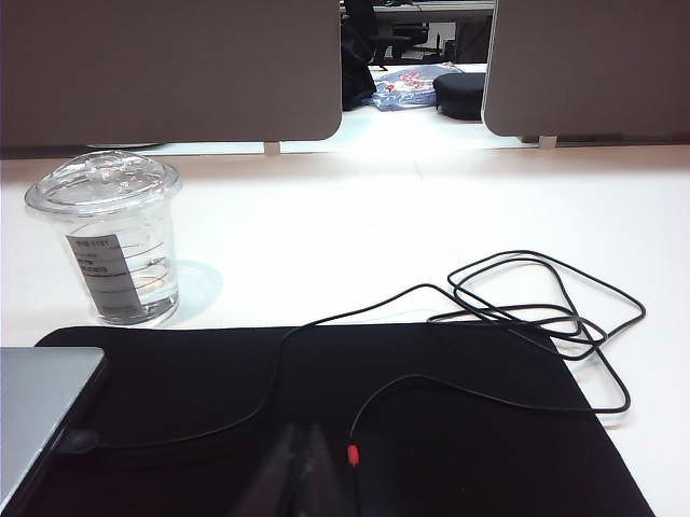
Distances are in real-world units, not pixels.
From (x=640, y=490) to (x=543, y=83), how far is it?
1.783ft

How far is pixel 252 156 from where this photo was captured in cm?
69.9

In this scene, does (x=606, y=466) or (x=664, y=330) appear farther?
(x=664, y=330)

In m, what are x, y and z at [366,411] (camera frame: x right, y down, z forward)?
(0.009, 0.090, 0.284)

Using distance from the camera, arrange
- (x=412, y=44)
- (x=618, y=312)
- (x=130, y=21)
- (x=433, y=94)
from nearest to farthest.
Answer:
(x=618, y=312) → (x=130, y=21) → (x=433, y=94) → (x=412, y=44)

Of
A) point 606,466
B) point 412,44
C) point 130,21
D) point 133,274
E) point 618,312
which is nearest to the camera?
point 606,466

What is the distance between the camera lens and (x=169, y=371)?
12.38 inches

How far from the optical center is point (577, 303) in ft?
1.260

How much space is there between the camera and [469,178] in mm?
617

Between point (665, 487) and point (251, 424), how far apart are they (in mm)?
217

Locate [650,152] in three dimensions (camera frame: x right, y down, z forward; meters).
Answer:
(0.418, -0.146, 0.688)

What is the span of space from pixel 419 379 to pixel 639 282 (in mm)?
226

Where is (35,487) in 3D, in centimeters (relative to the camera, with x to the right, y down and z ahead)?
(-15.3, 11.1, 23.6)

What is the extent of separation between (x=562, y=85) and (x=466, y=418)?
20.91 inches

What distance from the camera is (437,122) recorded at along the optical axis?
841 mm

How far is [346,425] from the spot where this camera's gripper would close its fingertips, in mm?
189

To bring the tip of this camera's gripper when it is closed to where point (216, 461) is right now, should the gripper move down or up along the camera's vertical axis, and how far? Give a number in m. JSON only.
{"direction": "down", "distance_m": 0.069}

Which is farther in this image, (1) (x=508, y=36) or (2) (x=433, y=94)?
(2) (x=433, y=94)

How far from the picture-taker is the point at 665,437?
0.893 ft

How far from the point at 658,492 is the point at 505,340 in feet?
0.397

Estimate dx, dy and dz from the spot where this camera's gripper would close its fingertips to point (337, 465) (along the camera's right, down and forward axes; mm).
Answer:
(2, 70, 157)

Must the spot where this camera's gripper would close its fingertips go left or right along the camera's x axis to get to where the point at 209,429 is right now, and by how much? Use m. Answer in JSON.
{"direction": "left", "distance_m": 0.070}

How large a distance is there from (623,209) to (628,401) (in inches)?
11.84

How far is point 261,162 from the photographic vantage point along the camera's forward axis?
2.232 feet

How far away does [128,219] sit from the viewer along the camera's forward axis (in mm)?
314

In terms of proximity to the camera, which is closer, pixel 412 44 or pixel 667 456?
pixel 667 456

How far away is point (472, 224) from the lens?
0.502 m
